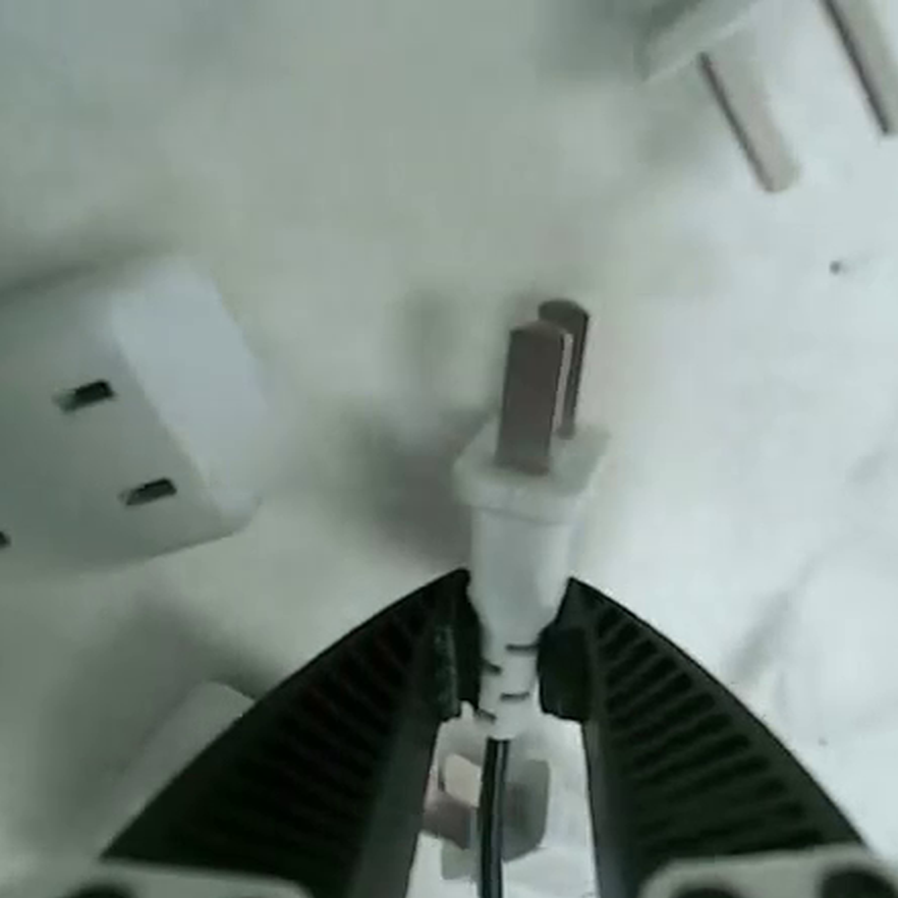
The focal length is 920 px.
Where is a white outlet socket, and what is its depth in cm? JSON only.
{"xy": [74, 426], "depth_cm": 12.0}
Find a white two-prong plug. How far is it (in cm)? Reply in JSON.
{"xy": [532, 475], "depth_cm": 11.1}
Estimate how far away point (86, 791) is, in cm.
16.1
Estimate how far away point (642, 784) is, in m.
0.09
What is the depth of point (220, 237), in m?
0.12
